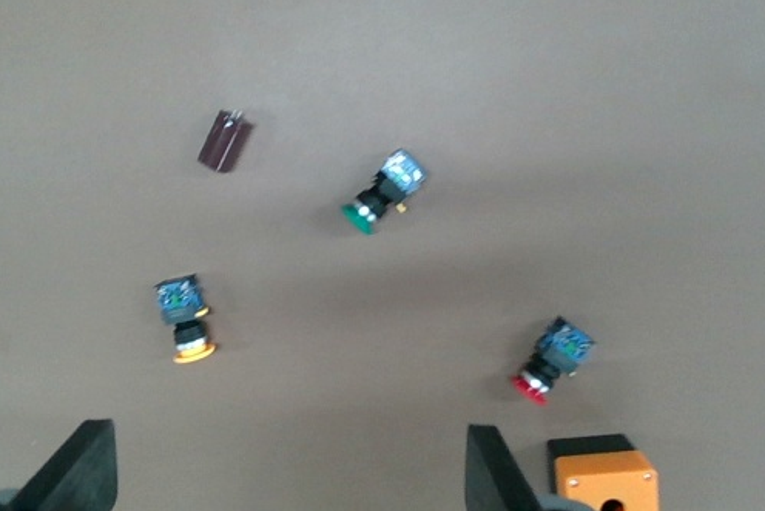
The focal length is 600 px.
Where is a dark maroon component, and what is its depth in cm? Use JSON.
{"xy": [230, 130], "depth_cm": 53.0}
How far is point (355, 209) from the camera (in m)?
0.53
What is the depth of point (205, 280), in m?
0.58
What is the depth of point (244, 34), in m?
0.54
